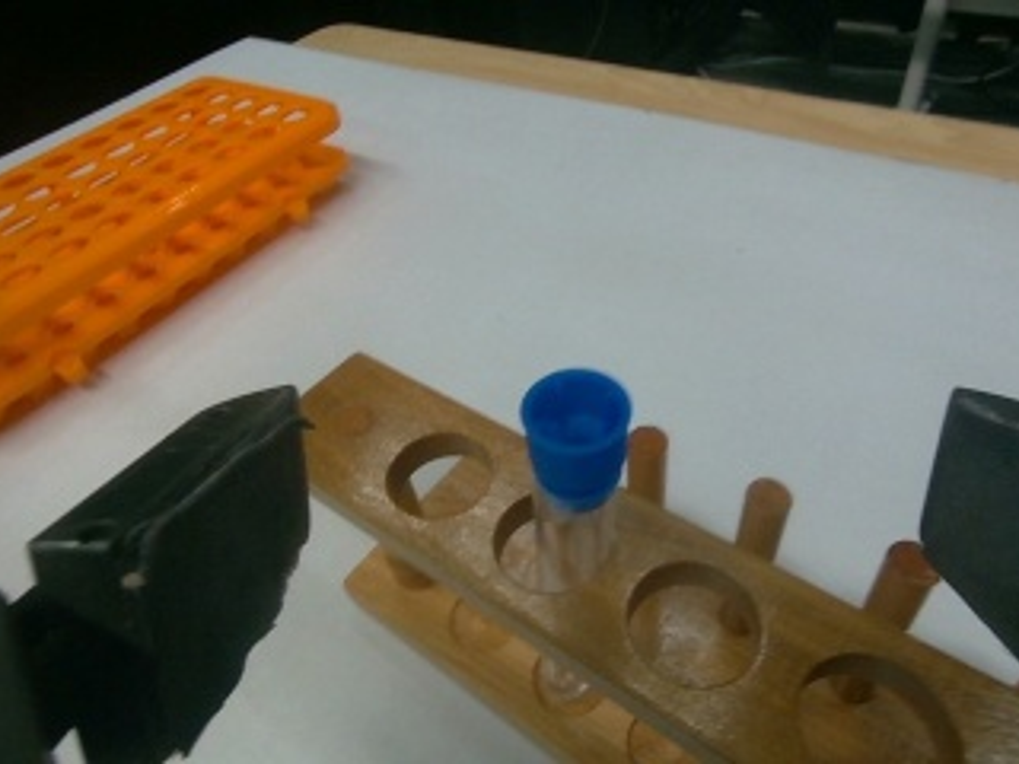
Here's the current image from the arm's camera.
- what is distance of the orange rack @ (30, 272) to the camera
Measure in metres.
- 0.296 m
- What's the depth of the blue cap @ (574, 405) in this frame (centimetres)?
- 10.7 cm
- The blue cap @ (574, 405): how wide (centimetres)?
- 1.4 cm
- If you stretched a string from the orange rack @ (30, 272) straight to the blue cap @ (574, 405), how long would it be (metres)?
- 0.299 m
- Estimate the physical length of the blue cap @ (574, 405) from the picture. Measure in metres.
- 0.022 m
